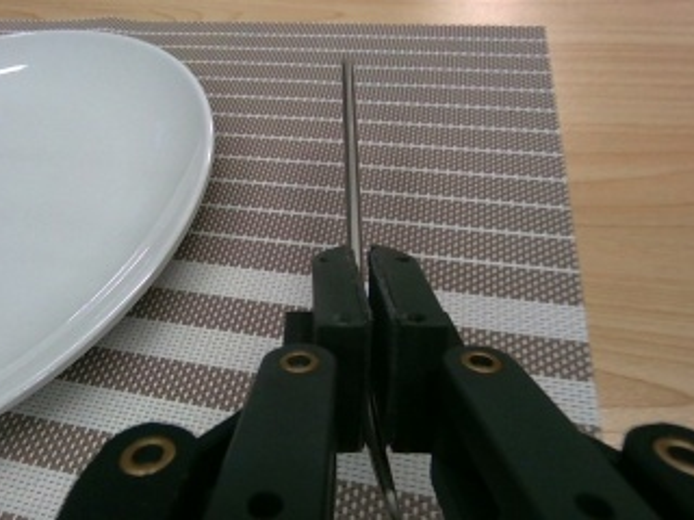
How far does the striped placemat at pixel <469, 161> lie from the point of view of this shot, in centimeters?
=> 17.2 centimeters.
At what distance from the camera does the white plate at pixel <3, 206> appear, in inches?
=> 6.6 inches.
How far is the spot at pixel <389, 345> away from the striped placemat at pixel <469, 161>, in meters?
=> 0.111 meters.
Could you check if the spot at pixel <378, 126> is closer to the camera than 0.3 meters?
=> Yes.
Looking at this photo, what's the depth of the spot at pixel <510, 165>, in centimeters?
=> 16.9 centimeters.
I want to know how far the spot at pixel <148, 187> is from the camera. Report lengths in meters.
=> 0.165 meters.
